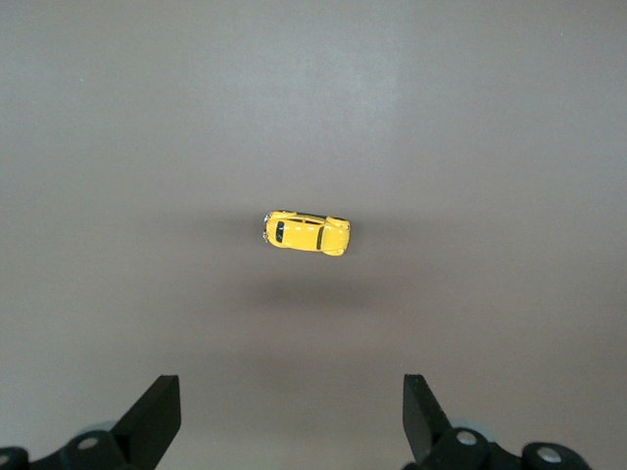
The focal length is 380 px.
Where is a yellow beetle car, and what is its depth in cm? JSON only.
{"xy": [297, 230], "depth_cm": 45.8}
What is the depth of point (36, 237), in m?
0.50
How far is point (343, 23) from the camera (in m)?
0.43
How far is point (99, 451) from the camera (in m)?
0.10
